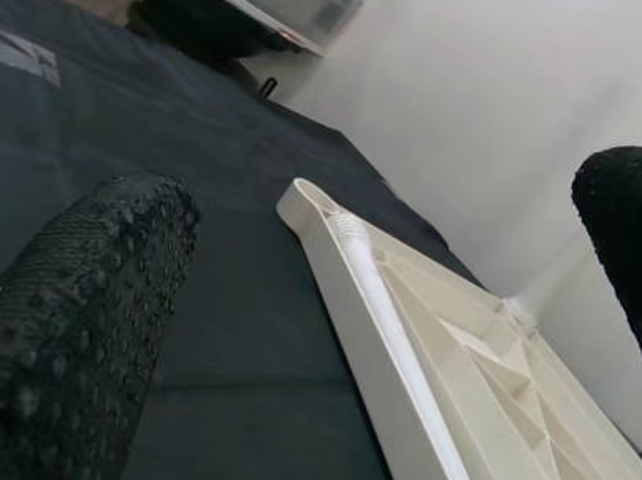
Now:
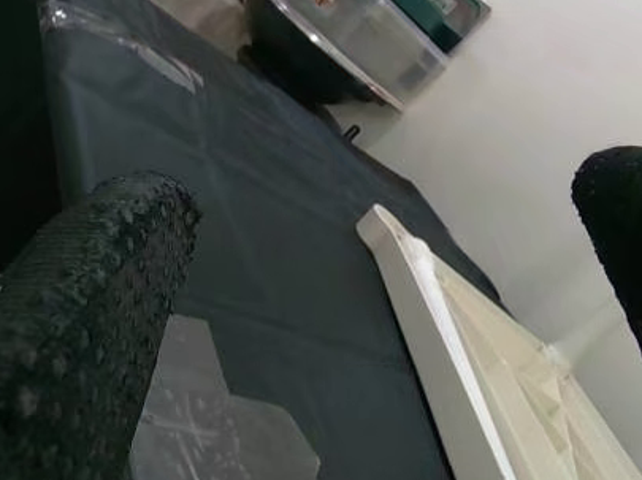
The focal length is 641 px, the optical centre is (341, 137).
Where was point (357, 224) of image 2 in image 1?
[277, 204]
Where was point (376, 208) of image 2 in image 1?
[297, 182]
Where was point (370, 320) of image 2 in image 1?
[294, 329]
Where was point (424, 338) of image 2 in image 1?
[361, 336]
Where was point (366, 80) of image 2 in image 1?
[277, 26]
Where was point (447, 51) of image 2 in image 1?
out of view
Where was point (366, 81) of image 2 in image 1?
[277, 28]
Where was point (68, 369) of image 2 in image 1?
on the gripper
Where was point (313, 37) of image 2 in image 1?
out of view
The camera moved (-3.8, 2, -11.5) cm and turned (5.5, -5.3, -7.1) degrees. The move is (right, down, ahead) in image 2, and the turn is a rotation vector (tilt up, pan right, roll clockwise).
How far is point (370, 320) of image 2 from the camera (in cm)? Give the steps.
Same point in image 1: (294, 329)
Lens distortion: small
Corrected for the turn = (294, 329) rotated by (-5.5, 5.3, 7.1) degrees = (325, 393)
Parallax in y = 393 - 320 = 73 px
Pixels from centre = 393 - 137 = 256 px
Depth = (focal length * move down - pixels from centre * move ahead) / parallax = (641 * 2 - 256 * (-11.5)) / 73 = (1282 - (-2944)) / 73 = 4226 / 73 = 57.9 cm
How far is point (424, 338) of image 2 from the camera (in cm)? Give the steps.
Same point in image 1: (361, 336)
Lens distortion: small
Corrected for the turn = (361, 336) rotated by (-5.5, 5.3, 7.1) degrees = (393, 412)
Parallax in y = 412 - 338 = 74 px
Pixels from centre = 412 - 137 = 275 px
Depth = (focal length * move down - pixels from centre * move ahead) / parallax = (641 * 2 - 275 * (-11.5)) / 74 = (1282 - (-3162.5)) / 74 = 4444.5 / 74 = 60.1 cm
